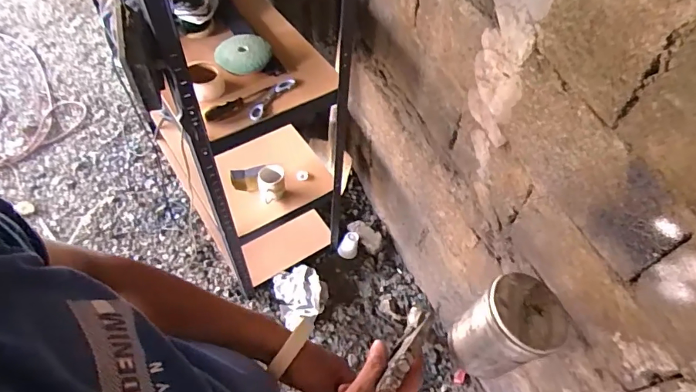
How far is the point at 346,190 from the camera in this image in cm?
189.8

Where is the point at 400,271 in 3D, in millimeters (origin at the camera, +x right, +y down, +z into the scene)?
(212, 307, 1753)

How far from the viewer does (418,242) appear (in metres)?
1.574

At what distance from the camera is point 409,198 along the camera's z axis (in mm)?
1515

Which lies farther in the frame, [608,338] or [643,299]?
[608,338]

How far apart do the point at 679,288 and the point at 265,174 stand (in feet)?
3.378

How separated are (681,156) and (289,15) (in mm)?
1296

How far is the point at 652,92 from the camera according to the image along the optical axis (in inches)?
23.54

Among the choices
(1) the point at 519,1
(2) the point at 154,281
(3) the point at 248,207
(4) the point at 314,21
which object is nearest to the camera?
(2) the point at 154,281

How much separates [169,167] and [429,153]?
4.094 feet

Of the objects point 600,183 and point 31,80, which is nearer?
point 600,183

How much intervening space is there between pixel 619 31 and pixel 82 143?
7.227ft

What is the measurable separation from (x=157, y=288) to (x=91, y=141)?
1.886 m

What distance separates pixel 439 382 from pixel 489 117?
919mm

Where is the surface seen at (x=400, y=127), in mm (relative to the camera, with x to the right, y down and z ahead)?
(172, -223, 1403)

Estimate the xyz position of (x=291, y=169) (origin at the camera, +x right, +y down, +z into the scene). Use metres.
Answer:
(-0.190, -0.089, 1.440)

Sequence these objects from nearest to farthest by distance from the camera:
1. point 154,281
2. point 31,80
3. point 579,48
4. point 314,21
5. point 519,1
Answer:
1. point 154,281
2. point 579,48
3. point 519,1
4. point 314,21
5. point 31,80

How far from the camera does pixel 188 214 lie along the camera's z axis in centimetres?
181.9

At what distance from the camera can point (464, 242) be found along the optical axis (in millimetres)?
1209

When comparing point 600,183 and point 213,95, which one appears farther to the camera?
point 213,95

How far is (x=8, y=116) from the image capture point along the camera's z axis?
85.06 inches

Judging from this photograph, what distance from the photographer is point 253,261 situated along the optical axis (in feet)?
4.960

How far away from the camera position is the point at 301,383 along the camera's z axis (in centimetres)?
53.1
